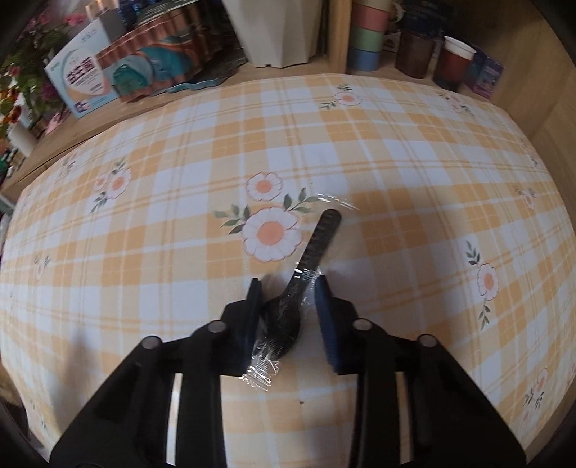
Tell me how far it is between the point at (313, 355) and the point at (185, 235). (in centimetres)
I'd say 11.7 cm.
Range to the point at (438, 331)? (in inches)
That's 4.3 in.
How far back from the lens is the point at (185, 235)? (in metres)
It's roughly 0.148 m from the lens.
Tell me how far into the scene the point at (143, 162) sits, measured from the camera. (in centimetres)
About 18.5 cm.
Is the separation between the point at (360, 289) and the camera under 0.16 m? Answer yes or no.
Yes.
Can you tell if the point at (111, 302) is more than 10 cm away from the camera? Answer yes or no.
Yes.
